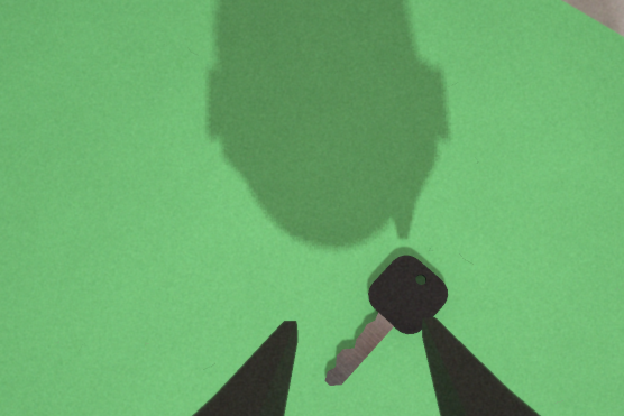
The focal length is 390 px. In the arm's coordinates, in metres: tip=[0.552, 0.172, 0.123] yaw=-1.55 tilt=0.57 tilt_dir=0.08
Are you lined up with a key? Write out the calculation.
Key: at (393, 311)
Spot straight below the gripper: (362, 329)
Gap right in the image ~ 0.011 m
Gap up in the image ~ 0.006 m
Image right, in the arm's axes = (cos(yaw), sin(yaw)) = (cos(-1.55), sin(-1.55)) = (0.021, -1.000)
Image up, in the arm's axes = (-sin(yaw), cos(yaw)) = (1.000, 0.021)
Move = gap right * image right + gap up * image up = 0.011 * (0.021, -1.000) + 0.006 * (1.000, 0.021) = (0.006, -0.011) m
Goal = tip + move = (0.552, 0.172) + (0.006, -0.011) = (0.558, 0.161) m
Distance to move = sqrt(0.006**2 + (-0.011)**2) = 0.013 m
Lined up (within 0.02 m)? 0.013 < 0.02, so yes
